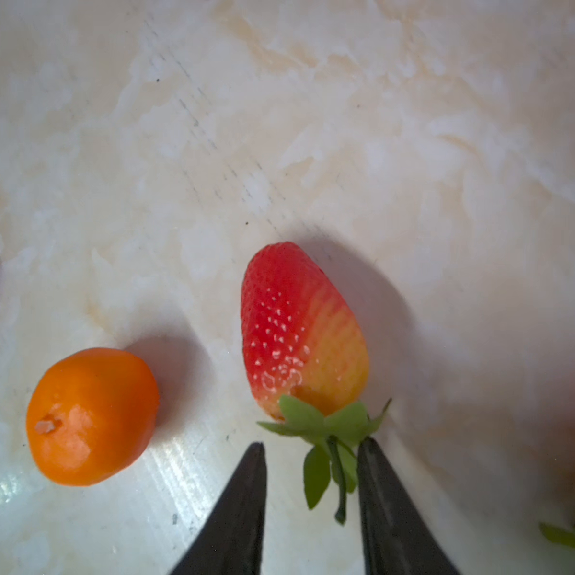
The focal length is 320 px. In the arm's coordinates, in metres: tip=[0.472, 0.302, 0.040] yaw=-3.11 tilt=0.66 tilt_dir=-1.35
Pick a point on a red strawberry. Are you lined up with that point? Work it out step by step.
Red strawberry: at (305, 354)
Where the gripper would land if lowered vertically: (308, 452)
Gap right in the image ~ 0.002 m
Gap up in the image ~ 0.028 m
Image right, in the arm's axes = (cos(yaw), sin(yaw)) = (cos(-3.11), sin(-3.11)) = (-1.000, -0.032)
Image up, in the arm's axes = (-sin(yaw), cos(yaw)) = (0.032, -1.000)
Move = gap right * image right + gap up * image up = 0.002 * (-1.000, -0.032) + 0.028 * (0.032, -1.000) = (-0.001, -0.028) m
Target = tip + move = (0.472, 0.302) + (-0.001, -0.028) = (0.471, 0.274) m
Distance to move = sqrt((-0.001)**2 + (-0.028)**2) = 0.028 m
Lined up (within 0.02 m)? 0.028 >= 0.02, so no
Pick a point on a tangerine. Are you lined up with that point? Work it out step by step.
Tangerine: at (91, 412)
Where the gripper would land if lowered vertically: (308, 452)
Gap right in the image ~ -0.068 m
Gap up in the image ~ 0.011 m
Image right, in the arm's axes = (cos(yaw), sin(yaw)) = (cos(-3.11), sin(-3.11)) = (-1.000, -0.032)
Image up, in the arm's axes = (-sin(yaw), cos(yaw)) = (0.032, -1.000)
Move = gap right * image right + gap up * image up = -0.068 * (-1.000, -0.032) + 0.011 * (0.032, -1.000) = (0.068, -0.009) m
Target = tip + move = (0.472, 0.302) + (0.068, -0.009) = (0.540, 0.293) m
Distance to move = sqrt(0.068**2 + (-0.009)**2) = 0.069 m
Lined up (within 0.02 m)? 0.069 >= 0.02, so no
